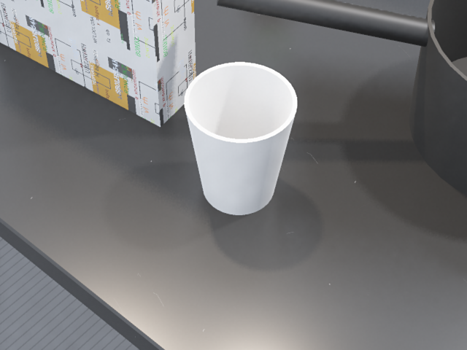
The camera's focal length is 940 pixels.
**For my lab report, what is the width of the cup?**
Approx. 77 millimetres.

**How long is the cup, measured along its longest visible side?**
Approx. 121 millimetres.

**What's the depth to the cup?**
Approx. 758 millimetres.

